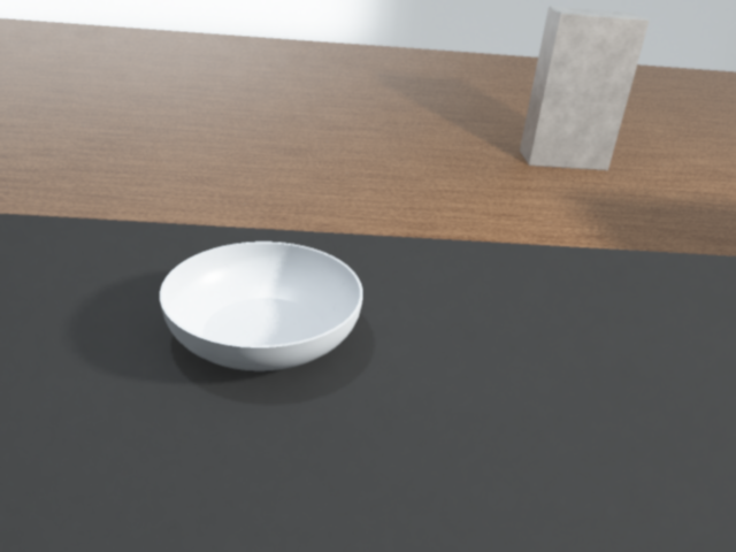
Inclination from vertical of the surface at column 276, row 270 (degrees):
37°
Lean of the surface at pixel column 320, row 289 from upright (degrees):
46°
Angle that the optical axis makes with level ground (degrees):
30°
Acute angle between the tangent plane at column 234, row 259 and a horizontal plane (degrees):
75°
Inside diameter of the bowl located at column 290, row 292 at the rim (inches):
5 inches
